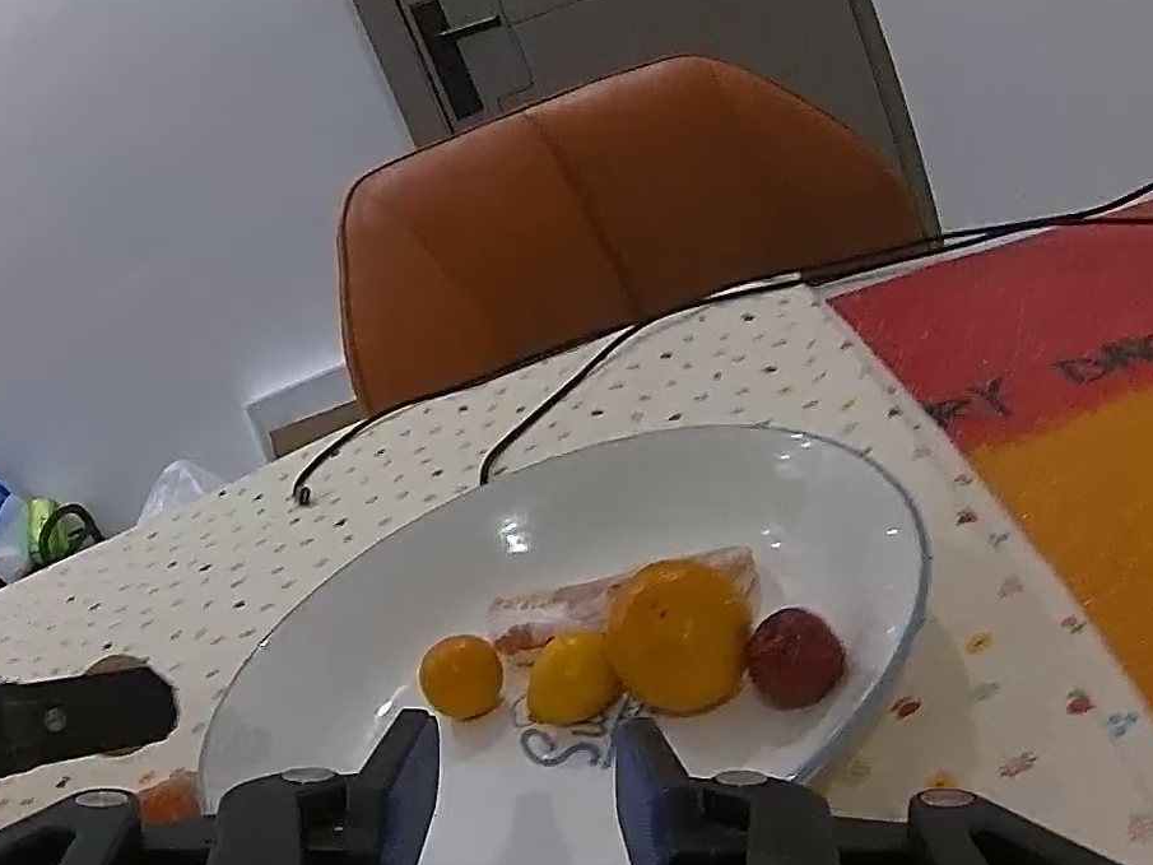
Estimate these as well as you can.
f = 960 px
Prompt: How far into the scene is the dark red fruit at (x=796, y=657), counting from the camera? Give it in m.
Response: It's roughly 0.223 m from the lens.

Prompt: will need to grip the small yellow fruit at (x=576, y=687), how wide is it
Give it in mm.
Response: Around 25 mm across.

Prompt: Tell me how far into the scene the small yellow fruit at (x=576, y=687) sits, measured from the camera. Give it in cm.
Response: Roughly 25.6 cm from the viewpoint.

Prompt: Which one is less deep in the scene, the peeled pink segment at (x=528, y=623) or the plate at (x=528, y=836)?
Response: The plate is closest.

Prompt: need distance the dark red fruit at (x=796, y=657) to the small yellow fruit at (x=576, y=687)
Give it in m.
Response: My estimate is 0.063 m.

